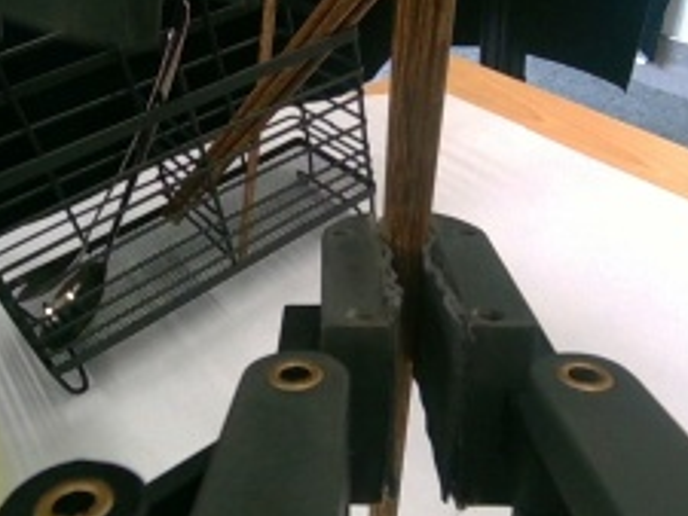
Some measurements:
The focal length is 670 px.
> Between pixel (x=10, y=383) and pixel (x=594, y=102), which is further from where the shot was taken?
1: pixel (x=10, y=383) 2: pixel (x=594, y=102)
2
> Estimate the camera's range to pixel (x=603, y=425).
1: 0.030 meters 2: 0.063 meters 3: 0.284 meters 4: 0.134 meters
2
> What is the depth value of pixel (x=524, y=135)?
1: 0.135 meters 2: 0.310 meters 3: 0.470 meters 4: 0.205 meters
3
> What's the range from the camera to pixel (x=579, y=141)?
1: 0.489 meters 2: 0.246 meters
1
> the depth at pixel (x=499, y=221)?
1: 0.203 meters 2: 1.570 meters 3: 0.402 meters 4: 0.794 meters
3
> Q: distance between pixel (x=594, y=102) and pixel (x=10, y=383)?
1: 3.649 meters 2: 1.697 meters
2
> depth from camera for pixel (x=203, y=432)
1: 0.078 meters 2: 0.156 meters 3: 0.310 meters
3
